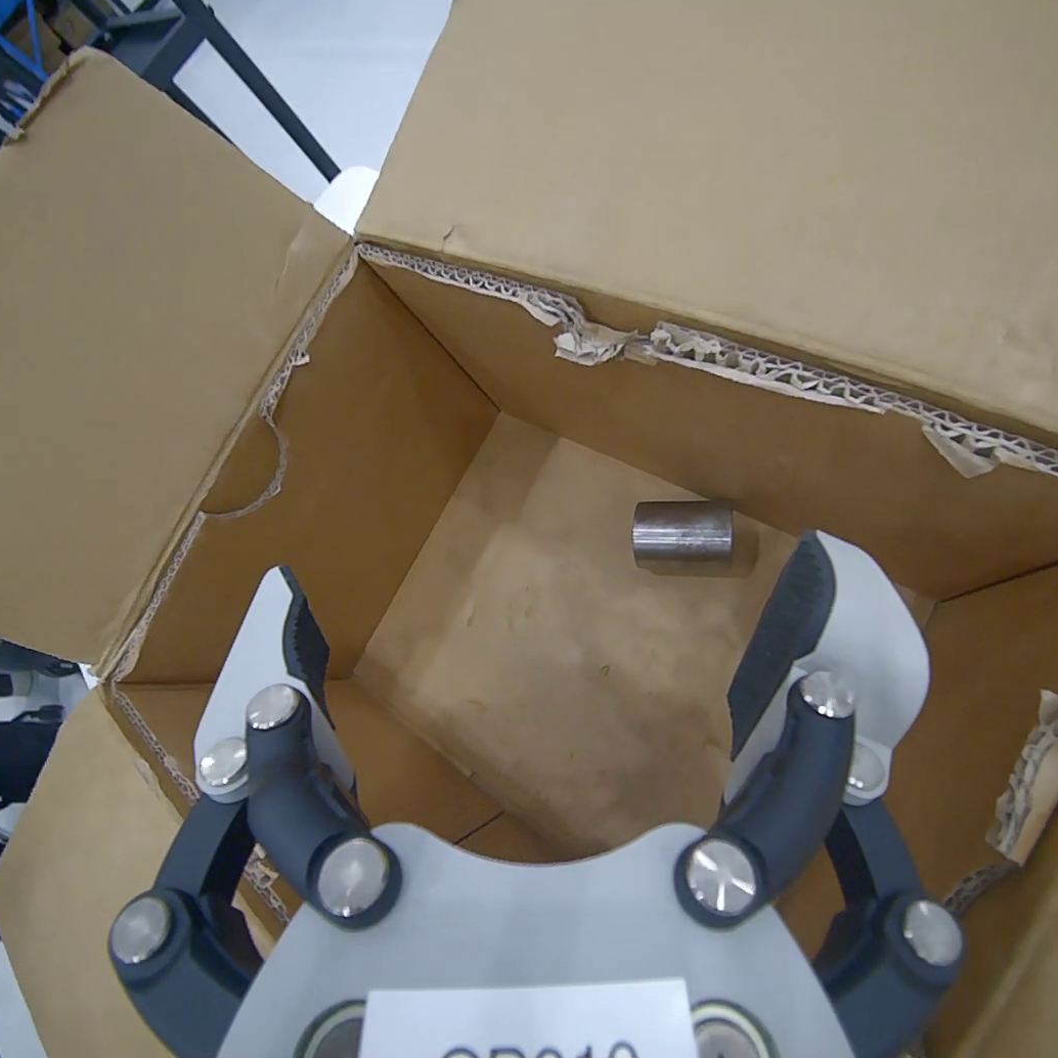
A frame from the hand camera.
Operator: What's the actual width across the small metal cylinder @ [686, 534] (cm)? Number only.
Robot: 5.2
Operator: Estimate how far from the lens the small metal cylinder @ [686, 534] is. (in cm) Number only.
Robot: 25.9
